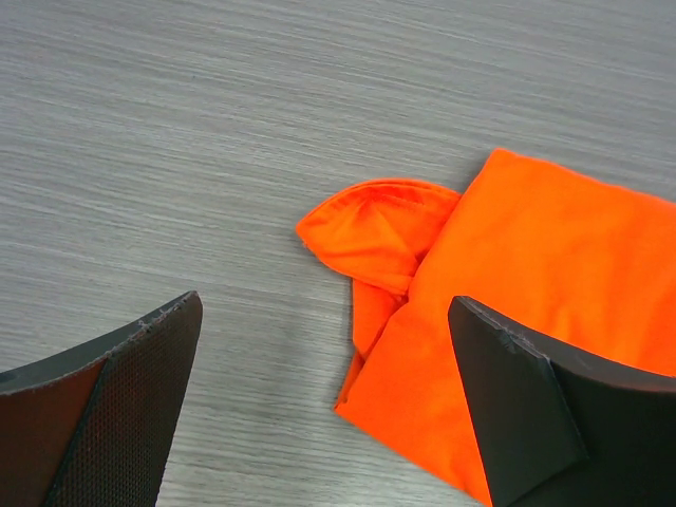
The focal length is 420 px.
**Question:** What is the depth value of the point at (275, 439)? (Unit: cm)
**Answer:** 22.7 centimetres.

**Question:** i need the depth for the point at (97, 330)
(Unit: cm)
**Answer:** 23.6 centimetres.

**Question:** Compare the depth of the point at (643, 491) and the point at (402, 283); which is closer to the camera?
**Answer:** The point at (643, 491).

